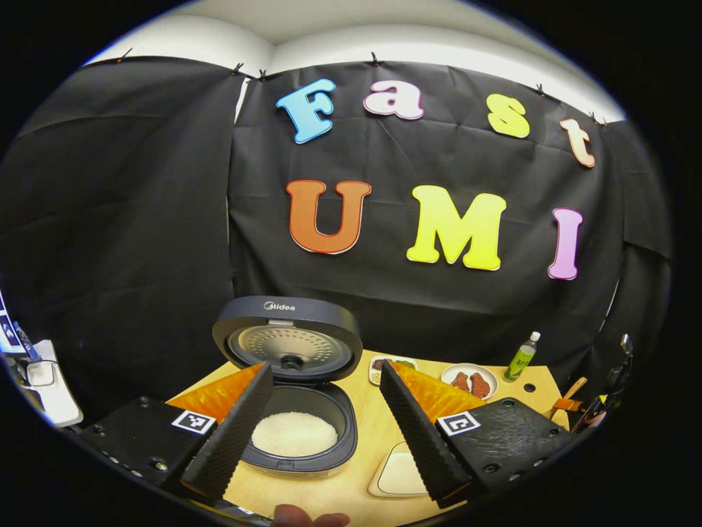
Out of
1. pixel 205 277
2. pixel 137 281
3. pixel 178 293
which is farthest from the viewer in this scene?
pixel 205 277

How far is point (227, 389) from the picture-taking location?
0.304 feet

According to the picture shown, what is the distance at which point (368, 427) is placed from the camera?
0.420m

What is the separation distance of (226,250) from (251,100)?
0.827 meters

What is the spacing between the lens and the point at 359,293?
0.841m

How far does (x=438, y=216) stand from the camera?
0.750 m

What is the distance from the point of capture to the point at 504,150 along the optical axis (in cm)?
62.5

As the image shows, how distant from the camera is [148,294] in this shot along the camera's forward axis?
24.61 inches

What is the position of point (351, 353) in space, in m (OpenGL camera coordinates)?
(0.002, -0.158, -0.337)

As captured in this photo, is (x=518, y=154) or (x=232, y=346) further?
(x=518, y=154)

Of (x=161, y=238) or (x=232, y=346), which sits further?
(x=161, y=238)

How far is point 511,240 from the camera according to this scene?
0.695 meters

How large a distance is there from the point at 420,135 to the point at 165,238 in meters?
1.030

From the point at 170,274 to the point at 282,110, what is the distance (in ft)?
2.956

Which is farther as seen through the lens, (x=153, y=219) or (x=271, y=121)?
(x=271, y=121)

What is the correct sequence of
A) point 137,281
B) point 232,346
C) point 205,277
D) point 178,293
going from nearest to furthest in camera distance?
point 232,346 → point 137,281 → point 178,293 → point 205,277

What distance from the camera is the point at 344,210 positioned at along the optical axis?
0.812 metres

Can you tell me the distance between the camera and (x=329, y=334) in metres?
0.282

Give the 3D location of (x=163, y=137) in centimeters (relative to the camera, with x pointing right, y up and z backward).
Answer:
(-69.7, 55.2, -53.9)

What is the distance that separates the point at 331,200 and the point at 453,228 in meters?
0.444

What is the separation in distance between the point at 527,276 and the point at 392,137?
2.452 feet

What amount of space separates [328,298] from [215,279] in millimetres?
490

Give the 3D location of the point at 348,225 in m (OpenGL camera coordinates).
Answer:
(-0.008, 0.151, -0.817)
